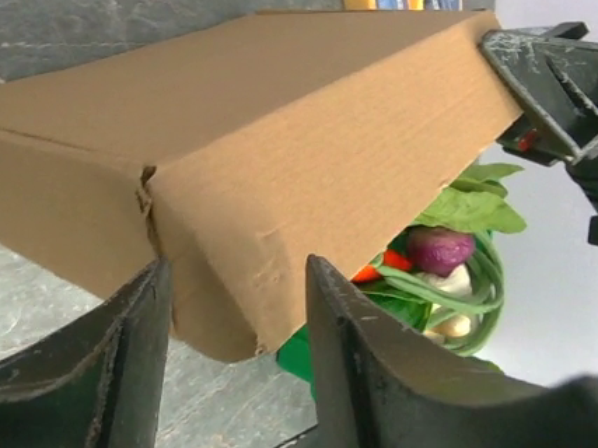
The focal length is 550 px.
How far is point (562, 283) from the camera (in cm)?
80.0
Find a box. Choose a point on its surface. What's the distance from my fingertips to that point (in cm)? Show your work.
Where the fingertips would meet: at (235, 266), depth ≈ 14.9 cm
Box: at (233, 150), depth ≈ 16.3 cm
Forward = object depth - fingertip depth = 16.3 - 14.9 = 1.4 cm
Right of the fingertips ≈ -0.1 cm
Down from the fingertips ≈ -3.2 cm
Total distance = √(forward² + right² + down²) = √(1.4² + (-0.1)² + (-3.2)²) = 3.5 cm
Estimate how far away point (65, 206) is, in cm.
18.4
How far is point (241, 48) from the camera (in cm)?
29.7
